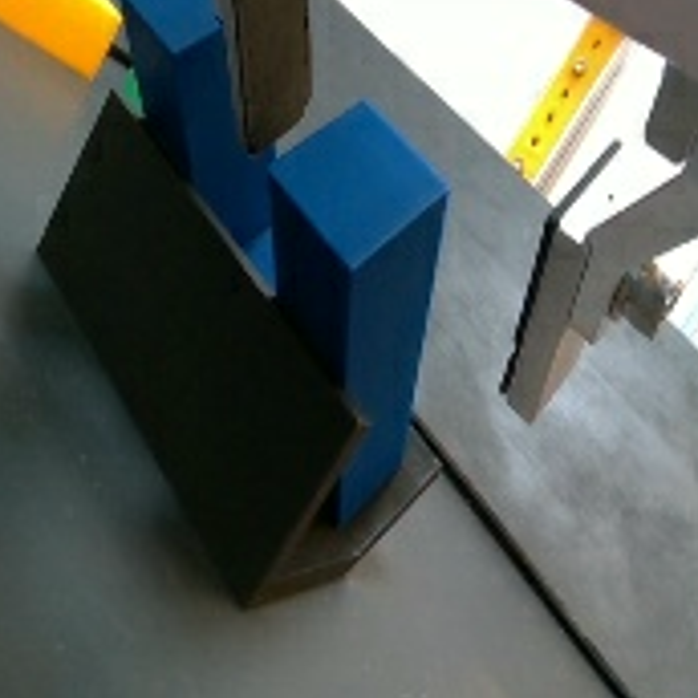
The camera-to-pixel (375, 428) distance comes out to 18.8 centimetres.
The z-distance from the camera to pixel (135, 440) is 17.9 centimetres.
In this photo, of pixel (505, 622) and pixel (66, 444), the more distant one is pixel (505, 622).
